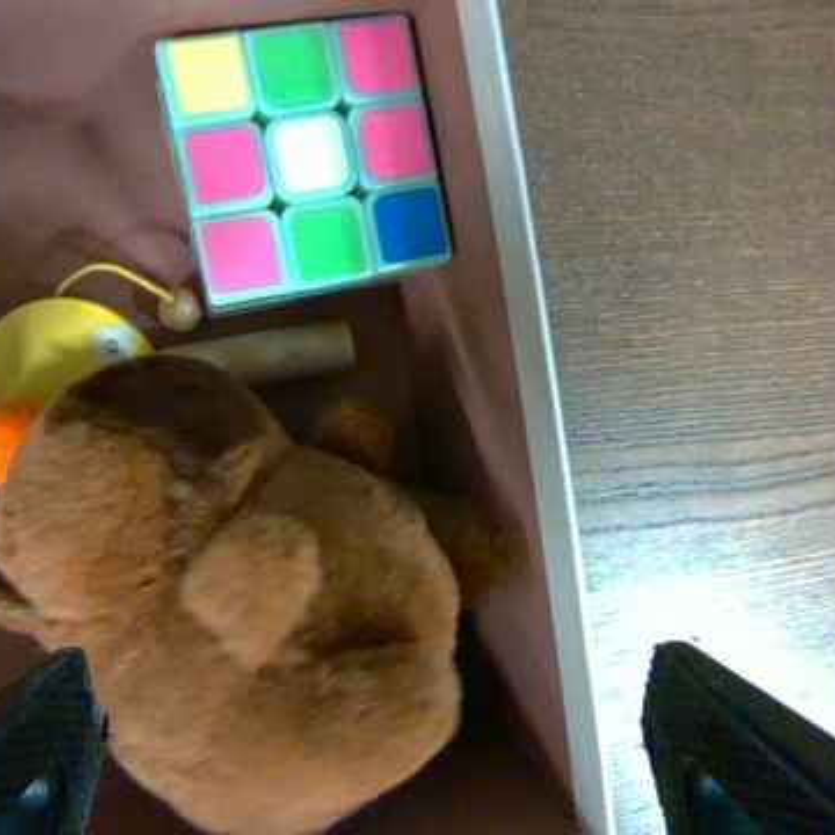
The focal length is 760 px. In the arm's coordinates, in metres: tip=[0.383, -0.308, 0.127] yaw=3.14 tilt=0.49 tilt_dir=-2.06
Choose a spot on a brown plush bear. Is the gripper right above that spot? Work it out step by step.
Brown plush bear: pixel (251, 606)
Spot straight below the gripper: (313, 591)
Gap right in the picture: about -0.011 m
Gap up in the picture: about -0.003 m
Picture right, in the arm's axes = (cos(yaw), sin(yaw)) = (cos(3.14), sin(3.14)) = (-1.000, 0.002)
Picture up, in the arm's axes = (-sin(yaw), cos(yaw)) = (-0.002, -1.000)
Move = gap right * picture right + gap up * picture up = -0.011 * (-1.000, 0.002) + (-0.003) * (-0.002, -1.000) = (0.011, 0.003) m
New position = tip + move = (0.383, -0.308) + (0.011, 0.003) = (0.394, -0.305) m
Distance to move = sqrt(0.011^2 + 0.003^2) = 0.011 m
Lined up (within 0.02 m)? 0.011 < 0.02, so yes
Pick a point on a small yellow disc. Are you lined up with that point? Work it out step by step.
Small yellow disc: pixel (42, 360)
Spot straight below the gripper: (313, 591)
Gap right in the picture: about -0.060 m
Gap up in the picture: about 0.045 m
Picture right, in the arm's axes = (cos(yaw), sin(yaw)) = (cos(3.14), sin(3.14)) = (-1.000, 0.002)
Picture up, in the arm's axes = (-sin(yaw), cos(yaw)) = (-0.002, -1.000)
Move = gap right * picture right + gap up * picture up = -0.060 * (-1.000, 0.002) + 0.045 * (-0.002, -1.000) = (0.060, -0.045) m
New position = tip + move = (0.383, -0.308) + (0.060, -0.045) = (0.443, -0.353) m
Distance to move = sqrt(0.060^2 + (-0.045)^2) = 0.075 m
Lined up (within 0.02 m)? 0.075 >= 0.02, so no
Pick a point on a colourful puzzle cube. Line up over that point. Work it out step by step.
Colourful puzzle cube: pixel (305, 158)
Spot straight below the gripper: (313, 591)
Gap right in the picture: about 0.002 m
Gap up in the picture: about 0.088 m
Picture right, in the arm's axes = (cos(yaw), sin(yaw)) = (cos(3.14), sin(3.14)) = (-1.000, 0.002)
Picture up, in the arm's axes = (-sin(yaw), cos(yaw)) = (-0.002, -1.000)
Move = gap right * picture right + gap up * picture up = 0.002 * (-1.000, 0.002) + 0.088 * (-0.002, -1.000) = (-0.002, -0.088) m
New position = tip + move = (0.383, -0.308) + (-0.002, -0.088) = (0.381, -0.396) m
Distance to move = sqrt((-0.002)^2 + (-0.088)^2) = 0.088 m
Lined up before the move (within 0.02 m)? 0.088 >= 0.02, so no
